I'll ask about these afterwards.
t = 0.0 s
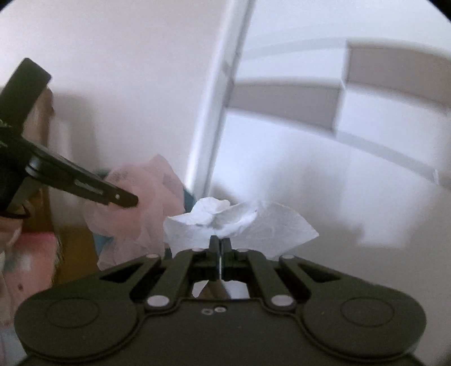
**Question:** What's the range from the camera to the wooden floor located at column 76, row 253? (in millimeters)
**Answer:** 511

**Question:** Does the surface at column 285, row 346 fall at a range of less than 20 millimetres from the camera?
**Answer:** nope

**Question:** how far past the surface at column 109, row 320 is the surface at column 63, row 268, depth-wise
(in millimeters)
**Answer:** 393

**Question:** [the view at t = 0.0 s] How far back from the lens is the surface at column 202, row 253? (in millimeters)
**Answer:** 102

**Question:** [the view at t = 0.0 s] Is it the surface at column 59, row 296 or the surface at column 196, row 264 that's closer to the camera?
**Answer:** surface at column 59, row 296

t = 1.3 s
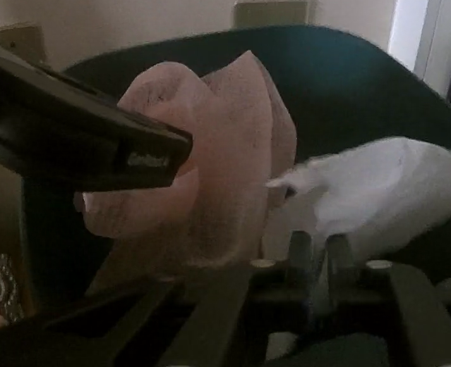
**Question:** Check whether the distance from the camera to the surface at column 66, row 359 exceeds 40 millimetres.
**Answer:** yep

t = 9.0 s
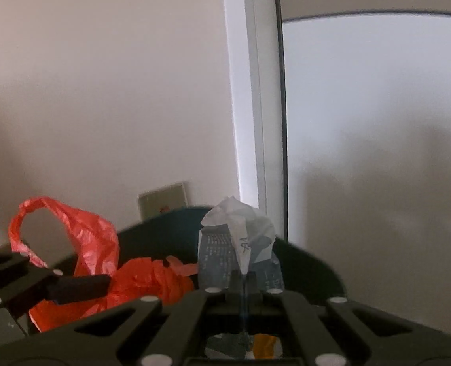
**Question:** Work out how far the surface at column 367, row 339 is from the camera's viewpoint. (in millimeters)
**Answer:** 59

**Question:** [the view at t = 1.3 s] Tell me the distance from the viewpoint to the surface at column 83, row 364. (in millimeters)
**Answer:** 65

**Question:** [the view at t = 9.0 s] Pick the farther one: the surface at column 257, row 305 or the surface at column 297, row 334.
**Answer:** surface at column 257, row 305

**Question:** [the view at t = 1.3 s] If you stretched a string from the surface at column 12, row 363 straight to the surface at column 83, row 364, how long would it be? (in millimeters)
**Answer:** 12

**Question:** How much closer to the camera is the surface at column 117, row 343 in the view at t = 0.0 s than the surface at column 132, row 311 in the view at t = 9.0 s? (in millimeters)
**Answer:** 46

